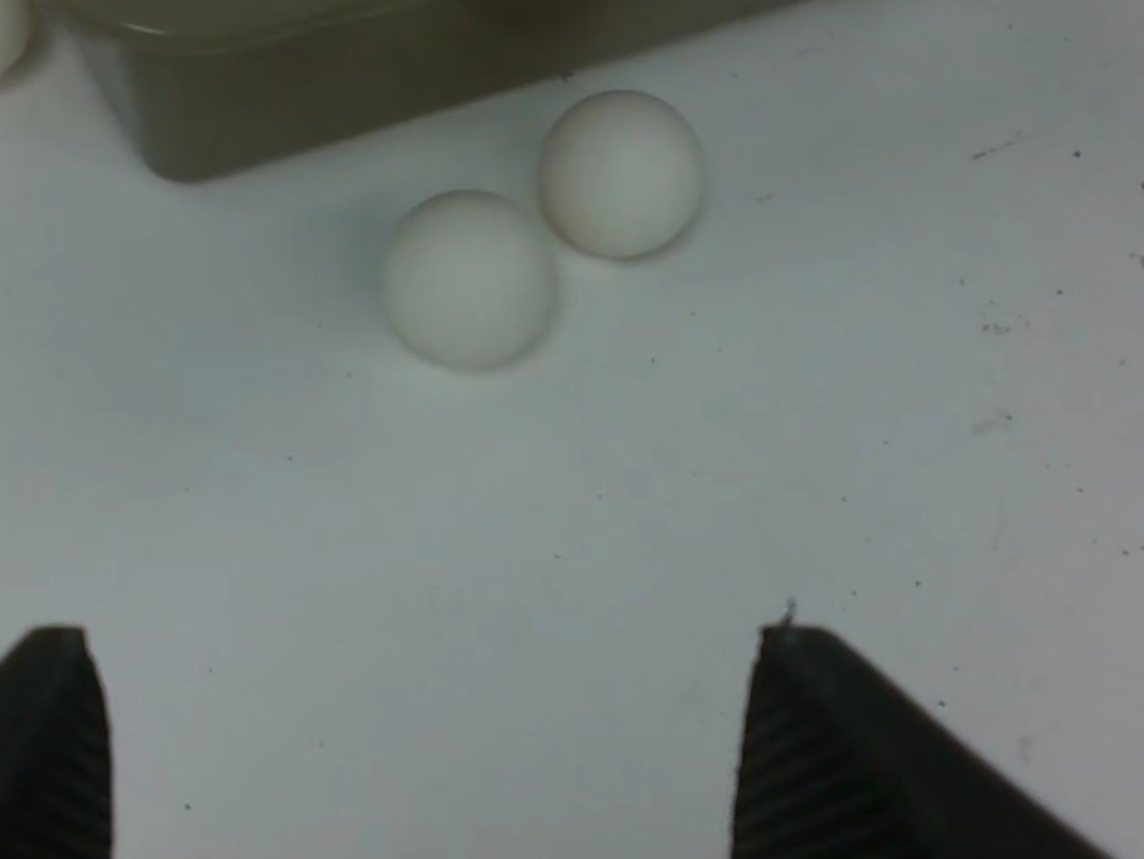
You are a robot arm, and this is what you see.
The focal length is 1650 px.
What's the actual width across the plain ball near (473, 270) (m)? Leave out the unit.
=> 0.039
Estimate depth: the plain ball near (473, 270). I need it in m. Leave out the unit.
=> 0.363
